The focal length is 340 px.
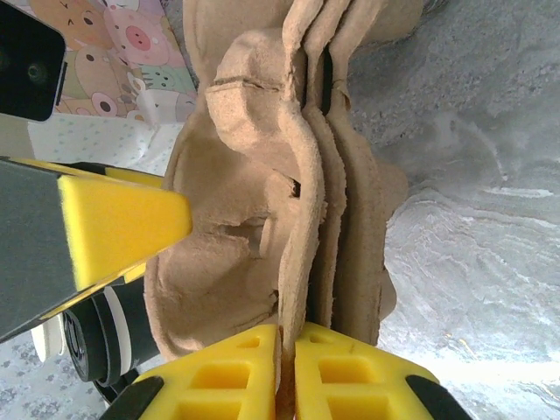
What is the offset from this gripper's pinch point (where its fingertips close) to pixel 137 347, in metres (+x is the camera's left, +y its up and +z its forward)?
(0.117, -0.076, 0.180)

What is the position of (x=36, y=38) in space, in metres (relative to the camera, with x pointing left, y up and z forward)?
(0.106, 0.074, 0.147)

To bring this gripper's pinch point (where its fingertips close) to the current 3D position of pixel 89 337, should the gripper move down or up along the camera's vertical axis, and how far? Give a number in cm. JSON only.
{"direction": "down", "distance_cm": 6.0}

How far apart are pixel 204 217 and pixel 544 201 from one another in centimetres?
14.2

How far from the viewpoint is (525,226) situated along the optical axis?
0.492ft

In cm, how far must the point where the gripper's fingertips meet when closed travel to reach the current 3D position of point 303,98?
6.8

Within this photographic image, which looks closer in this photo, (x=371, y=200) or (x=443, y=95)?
(x=371, y=200)

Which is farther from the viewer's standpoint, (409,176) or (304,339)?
(409,176)

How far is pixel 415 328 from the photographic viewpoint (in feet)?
0.64

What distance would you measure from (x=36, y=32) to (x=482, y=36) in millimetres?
196

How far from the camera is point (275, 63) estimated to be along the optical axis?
0.319 feet

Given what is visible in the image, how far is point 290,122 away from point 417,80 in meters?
0.12

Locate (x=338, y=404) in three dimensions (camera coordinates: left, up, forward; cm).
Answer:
(-0.9, -3.2, 5.6)

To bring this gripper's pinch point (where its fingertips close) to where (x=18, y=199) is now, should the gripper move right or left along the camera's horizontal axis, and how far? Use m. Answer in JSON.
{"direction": "left", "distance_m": 0.077}

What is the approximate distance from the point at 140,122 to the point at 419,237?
21.9 cm

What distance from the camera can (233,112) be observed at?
0.336ft

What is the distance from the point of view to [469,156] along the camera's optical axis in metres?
0.16

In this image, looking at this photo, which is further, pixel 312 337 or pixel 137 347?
pixel 137 347

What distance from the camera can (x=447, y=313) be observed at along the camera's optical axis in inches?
7.06

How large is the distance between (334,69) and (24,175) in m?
0.10

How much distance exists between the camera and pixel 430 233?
0.18m

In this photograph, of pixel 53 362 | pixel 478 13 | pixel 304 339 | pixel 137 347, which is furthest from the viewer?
pixel 53 362

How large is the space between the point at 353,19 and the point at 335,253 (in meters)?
0.07

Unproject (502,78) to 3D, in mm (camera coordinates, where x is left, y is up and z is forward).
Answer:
(-98, 58, 149)

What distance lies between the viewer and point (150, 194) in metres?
0.11

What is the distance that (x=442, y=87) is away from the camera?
0.17 m

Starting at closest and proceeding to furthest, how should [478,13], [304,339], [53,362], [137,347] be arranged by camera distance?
[304,339] < [478,13] < [137,347] < [53,362]
